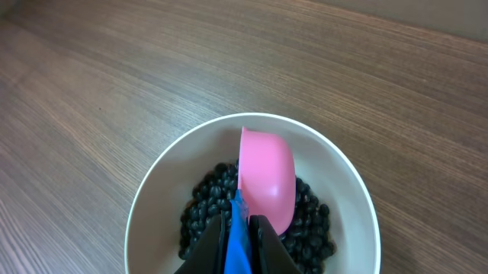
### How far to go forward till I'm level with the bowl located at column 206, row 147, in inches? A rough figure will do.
5 in

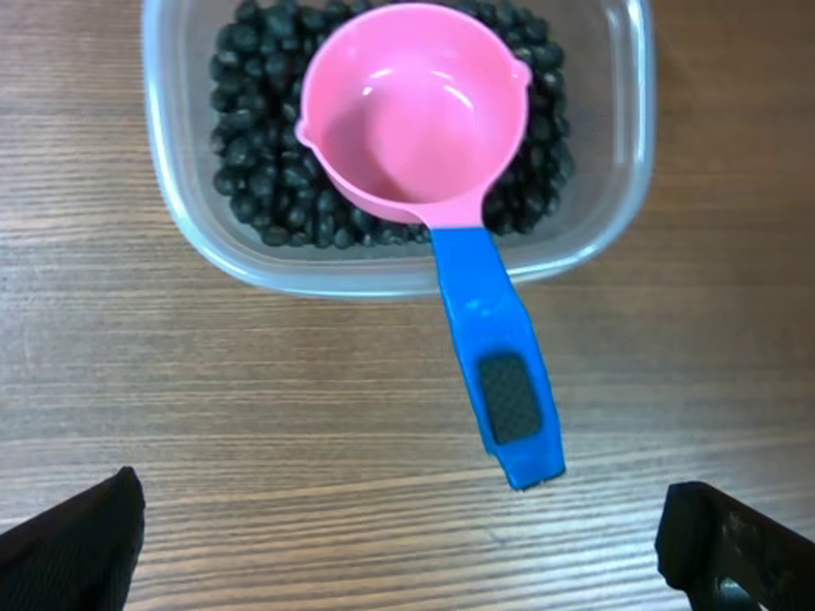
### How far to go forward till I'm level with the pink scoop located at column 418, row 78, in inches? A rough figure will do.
6 in

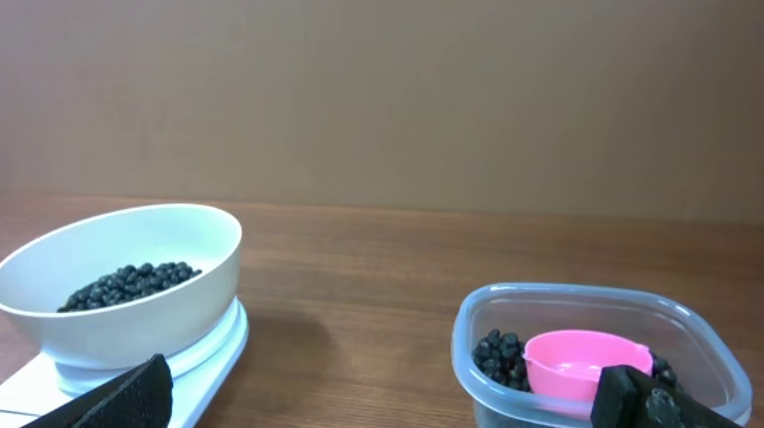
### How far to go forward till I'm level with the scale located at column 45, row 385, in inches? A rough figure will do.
7 in

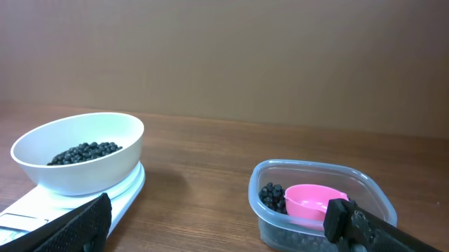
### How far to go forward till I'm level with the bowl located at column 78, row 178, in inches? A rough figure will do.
6 in

